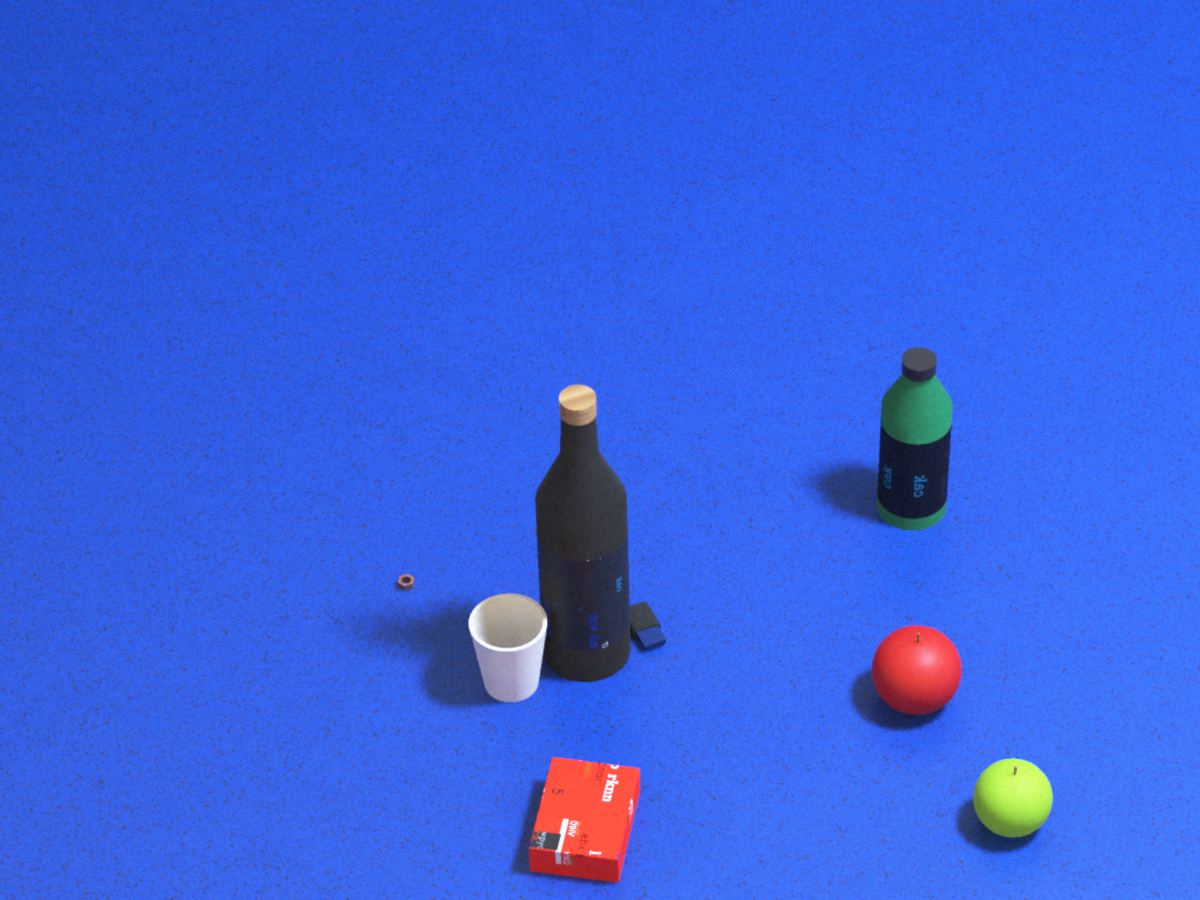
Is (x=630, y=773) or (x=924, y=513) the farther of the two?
(x=924, y=513)

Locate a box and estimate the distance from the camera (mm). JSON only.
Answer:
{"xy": [584, 819], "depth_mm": 3086}

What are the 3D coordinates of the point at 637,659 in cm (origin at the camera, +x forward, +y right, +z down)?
(325.0, 3.2, 18.0)

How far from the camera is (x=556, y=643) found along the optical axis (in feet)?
10.536

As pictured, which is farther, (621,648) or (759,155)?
(759,155)

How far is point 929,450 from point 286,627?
57.8 centimetres

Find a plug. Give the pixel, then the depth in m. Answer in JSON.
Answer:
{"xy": [645, 626], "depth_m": 3.261}

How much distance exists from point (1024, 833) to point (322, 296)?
2.996ft

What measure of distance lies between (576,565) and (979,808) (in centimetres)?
38.5

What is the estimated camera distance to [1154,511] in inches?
132.36

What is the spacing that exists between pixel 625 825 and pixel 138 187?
3.156 feet

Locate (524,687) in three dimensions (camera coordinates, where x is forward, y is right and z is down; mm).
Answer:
(3206, -64, 201)

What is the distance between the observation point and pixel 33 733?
320.5 cm

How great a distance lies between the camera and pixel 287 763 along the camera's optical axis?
3175 millimetres

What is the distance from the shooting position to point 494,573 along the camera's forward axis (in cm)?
332.5

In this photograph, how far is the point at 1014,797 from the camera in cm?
306.2

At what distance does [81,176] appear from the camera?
3717 millimetres

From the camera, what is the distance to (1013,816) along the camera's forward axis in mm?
3064
